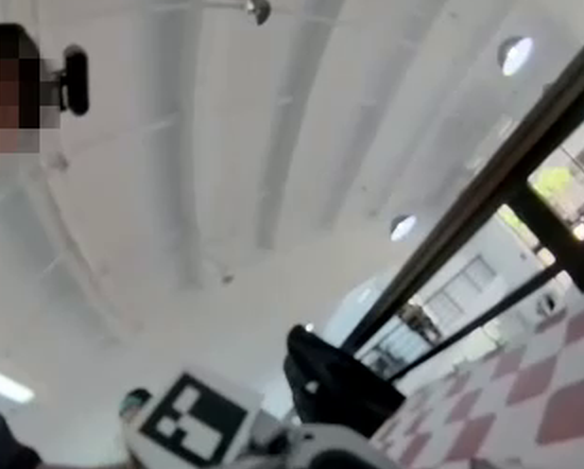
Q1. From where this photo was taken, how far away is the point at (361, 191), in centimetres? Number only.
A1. 583.0

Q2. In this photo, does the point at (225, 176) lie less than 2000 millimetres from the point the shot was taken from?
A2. no

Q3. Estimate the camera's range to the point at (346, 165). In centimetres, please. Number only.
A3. 533.4

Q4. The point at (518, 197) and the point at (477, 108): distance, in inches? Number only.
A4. 245.7

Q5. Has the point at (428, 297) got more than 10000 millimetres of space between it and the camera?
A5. no

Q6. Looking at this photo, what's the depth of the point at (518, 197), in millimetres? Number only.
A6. 430

